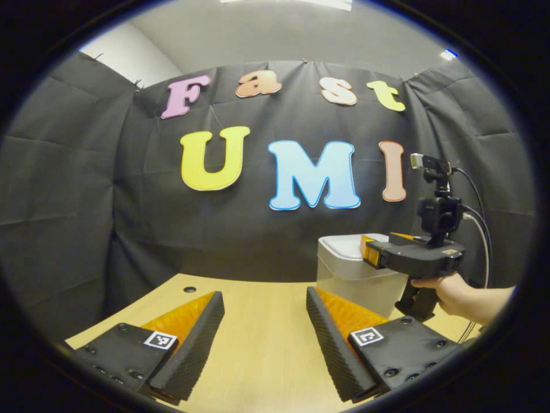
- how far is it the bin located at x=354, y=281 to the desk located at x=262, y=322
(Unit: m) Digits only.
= 0.364
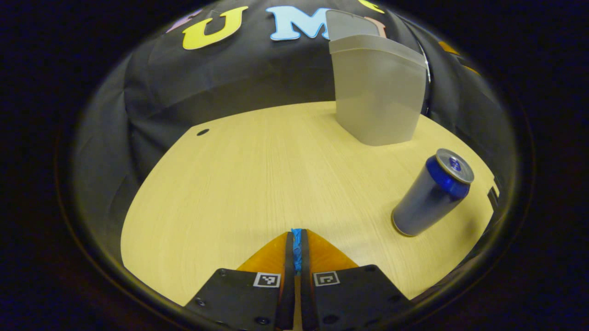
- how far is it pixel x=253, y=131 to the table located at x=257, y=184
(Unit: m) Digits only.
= 0.255
